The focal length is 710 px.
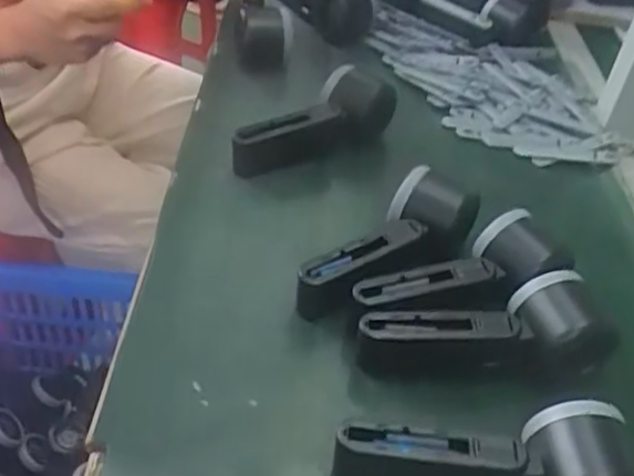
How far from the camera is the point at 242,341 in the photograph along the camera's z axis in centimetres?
47.3

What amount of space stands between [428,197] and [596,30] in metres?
0.59

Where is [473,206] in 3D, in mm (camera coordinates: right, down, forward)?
(118, -24, 540)

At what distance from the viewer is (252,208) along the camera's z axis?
570 millimetres

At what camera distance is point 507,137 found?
2.335 feet

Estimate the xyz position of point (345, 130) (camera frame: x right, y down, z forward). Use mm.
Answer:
(26, -97, 639)

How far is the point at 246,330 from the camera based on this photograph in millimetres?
486

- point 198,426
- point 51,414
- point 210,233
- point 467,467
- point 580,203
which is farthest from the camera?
point 51,414

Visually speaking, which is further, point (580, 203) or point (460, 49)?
point (460, 49)

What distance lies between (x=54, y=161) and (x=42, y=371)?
34.5cm

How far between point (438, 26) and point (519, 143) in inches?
9.69

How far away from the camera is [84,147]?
957 millimetres

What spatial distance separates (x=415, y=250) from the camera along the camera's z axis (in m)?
0.51

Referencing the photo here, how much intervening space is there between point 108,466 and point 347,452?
13.8 cm

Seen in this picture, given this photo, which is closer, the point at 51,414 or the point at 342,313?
the point at 342,313

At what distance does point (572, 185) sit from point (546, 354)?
25.4 centimetres

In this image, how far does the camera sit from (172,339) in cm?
47.1

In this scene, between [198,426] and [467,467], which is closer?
[467,467]

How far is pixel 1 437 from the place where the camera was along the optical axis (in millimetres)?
944

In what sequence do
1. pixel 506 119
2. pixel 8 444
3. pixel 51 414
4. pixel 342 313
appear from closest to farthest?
pixel 342 313, pixel 506 119, pixel 8 444, pixel 51 414

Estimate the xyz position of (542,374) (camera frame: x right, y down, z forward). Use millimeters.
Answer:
(148, 90, 470)

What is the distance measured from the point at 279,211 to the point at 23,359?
653 millimetres

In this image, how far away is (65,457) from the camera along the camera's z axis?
0.94m
